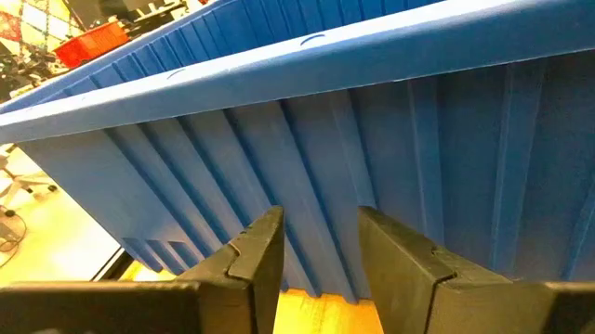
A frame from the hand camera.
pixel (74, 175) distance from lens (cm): 22.2
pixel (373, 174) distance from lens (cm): 13.8
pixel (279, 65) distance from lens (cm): 10.0
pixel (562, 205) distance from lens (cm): 11.8
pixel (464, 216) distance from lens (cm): 13.6
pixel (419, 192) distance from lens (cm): 13.5
